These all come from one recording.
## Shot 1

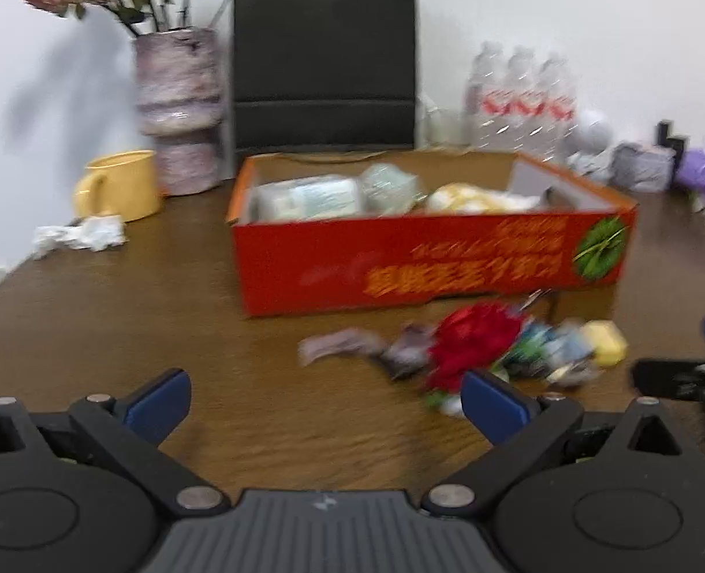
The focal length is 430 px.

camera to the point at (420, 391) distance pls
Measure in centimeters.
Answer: 23.5 cm
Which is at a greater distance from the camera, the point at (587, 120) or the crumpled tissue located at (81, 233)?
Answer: the point at (587, 120)
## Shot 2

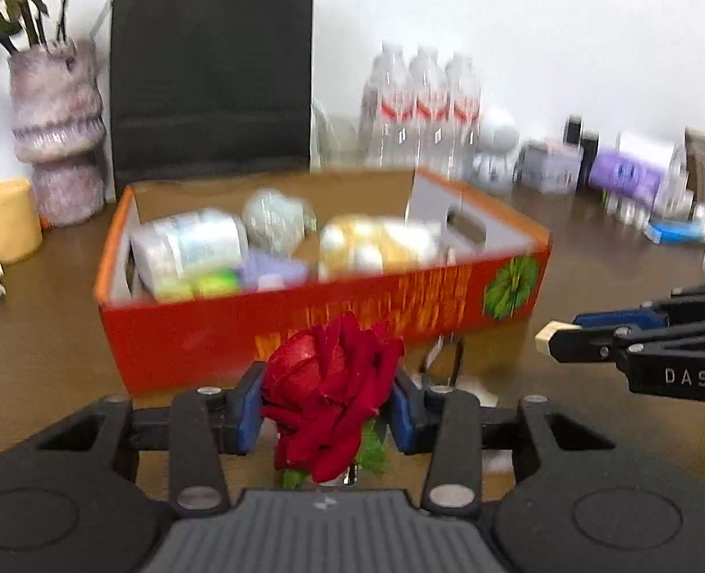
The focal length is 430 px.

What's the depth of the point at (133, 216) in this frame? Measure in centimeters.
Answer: 37.1 cm
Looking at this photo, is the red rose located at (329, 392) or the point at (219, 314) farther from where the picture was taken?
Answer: the point at (219, 314)
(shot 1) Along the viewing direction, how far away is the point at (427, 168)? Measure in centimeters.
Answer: 49.6 cm
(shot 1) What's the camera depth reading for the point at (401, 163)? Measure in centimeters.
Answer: 48.8 cm
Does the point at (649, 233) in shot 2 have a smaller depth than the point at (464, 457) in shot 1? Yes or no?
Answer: no
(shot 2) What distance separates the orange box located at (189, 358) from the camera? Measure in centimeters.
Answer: 24.5 cm
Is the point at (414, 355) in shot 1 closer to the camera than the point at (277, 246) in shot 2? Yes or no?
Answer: yes
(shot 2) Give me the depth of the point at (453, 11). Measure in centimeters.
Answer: 60.5 cm
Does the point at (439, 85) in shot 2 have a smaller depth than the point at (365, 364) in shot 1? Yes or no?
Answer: no
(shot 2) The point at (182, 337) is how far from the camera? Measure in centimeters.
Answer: 23.5 cm
